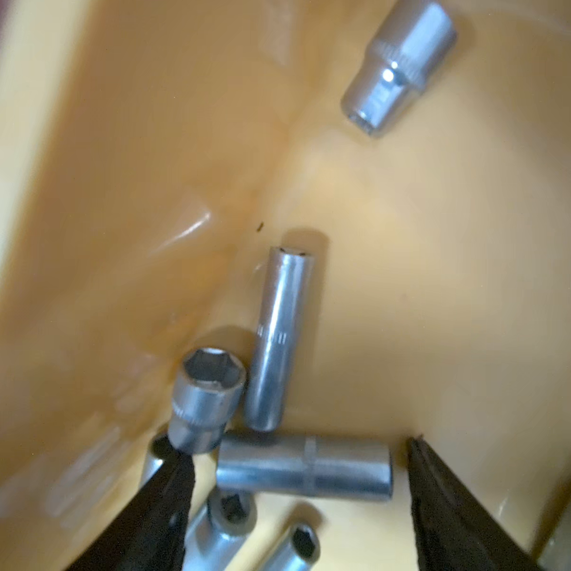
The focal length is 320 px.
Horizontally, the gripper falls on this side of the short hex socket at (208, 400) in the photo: right
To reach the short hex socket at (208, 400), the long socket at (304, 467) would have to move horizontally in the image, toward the left.
